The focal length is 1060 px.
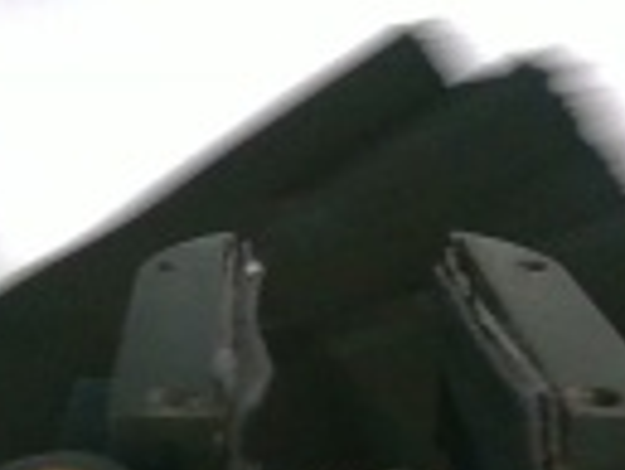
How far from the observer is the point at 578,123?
0.200 meters

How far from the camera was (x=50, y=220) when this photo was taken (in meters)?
0.199

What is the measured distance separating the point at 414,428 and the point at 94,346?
0.190 ft

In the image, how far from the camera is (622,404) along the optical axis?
0.075 m

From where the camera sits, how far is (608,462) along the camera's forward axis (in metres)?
0.073

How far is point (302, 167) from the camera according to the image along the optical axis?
0.199 metres

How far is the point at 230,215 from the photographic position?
0.642 feet

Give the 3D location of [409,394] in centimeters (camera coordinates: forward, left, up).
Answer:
(17.3, -1.6, -2.6)

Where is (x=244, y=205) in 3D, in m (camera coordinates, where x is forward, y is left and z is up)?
(0.196, 0.013, 0.005)

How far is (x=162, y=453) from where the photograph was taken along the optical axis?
7.3 cm

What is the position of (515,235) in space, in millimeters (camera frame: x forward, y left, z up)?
(188, -36, 0)

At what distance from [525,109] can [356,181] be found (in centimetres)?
3.6

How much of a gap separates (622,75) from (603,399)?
0.461 feet

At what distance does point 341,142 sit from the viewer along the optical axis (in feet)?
0.658

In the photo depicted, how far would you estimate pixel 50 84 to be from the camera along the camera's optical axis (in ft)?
0.699
